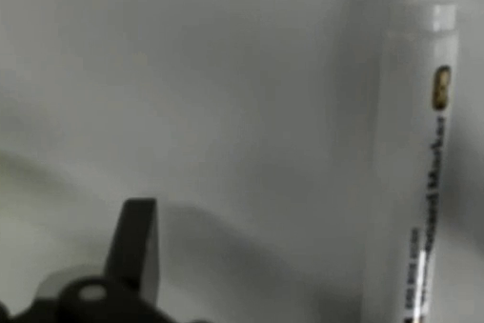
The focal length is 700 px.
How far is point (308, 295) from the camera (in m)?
0.17
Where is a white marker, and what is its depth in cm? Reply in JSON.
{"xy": [419, 40], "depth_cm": 13.8}
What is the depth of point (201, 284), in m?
0.17
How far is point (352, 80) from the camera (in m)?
0.15
